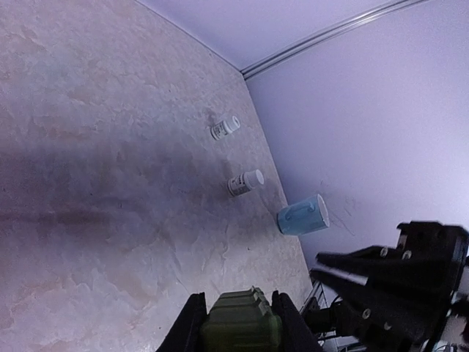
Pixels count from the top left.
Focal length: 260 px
- Does the small white bottle at (239, 185) span less than 8 cm in width?
- Yes.
- Going from the small white bottle at (239, 185) to the blue mug at (306, 216), what are the camera-frame left/right, up/down and forward/back distances?
- 15.2 cm right, 7.5 cm down, 10.3 cm forward.
